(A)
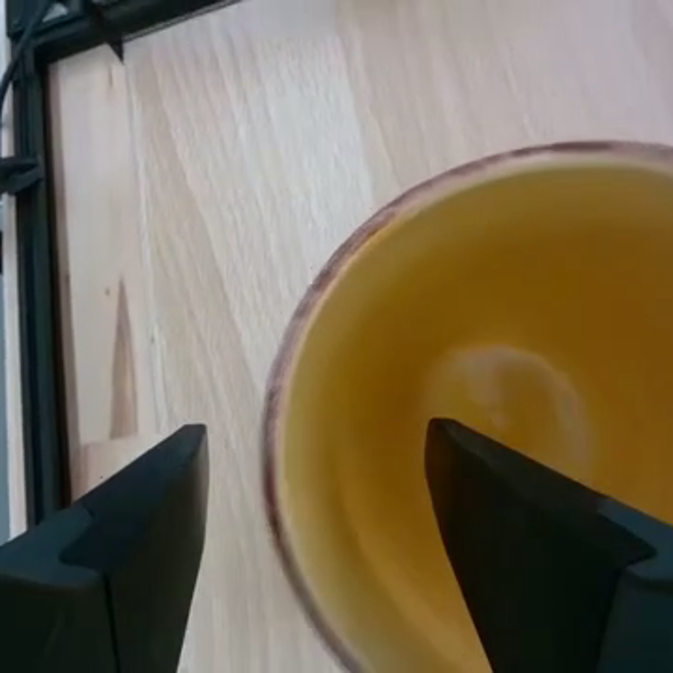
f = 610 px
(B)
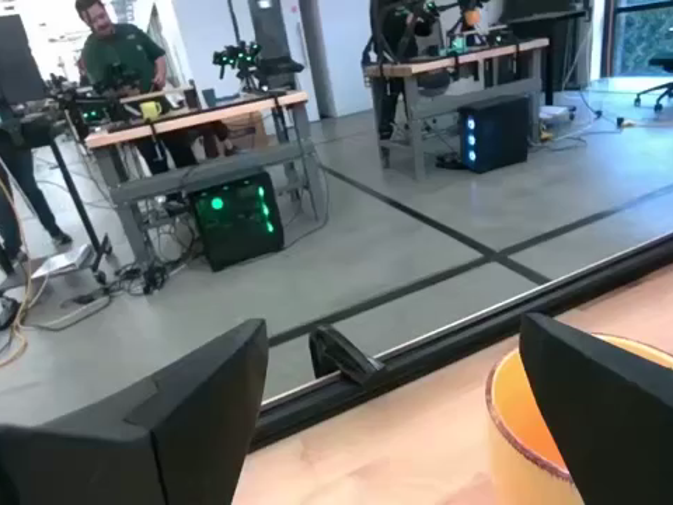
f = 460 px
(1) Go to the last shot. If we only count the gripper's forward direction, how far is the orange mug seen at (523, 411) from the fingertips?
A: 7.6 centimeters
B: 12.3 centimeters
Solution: A
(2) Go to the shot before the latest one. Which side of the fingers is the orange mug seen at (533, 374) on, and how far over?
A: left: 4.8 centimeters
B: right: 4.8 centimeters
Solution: B
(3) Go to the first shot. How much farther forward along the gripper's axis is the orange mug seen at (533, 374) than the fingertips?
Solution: 2.1 centimeters
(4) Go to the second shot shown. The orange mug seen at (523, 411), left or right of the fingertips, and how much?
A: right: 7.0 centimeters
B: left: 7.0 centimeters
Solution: A
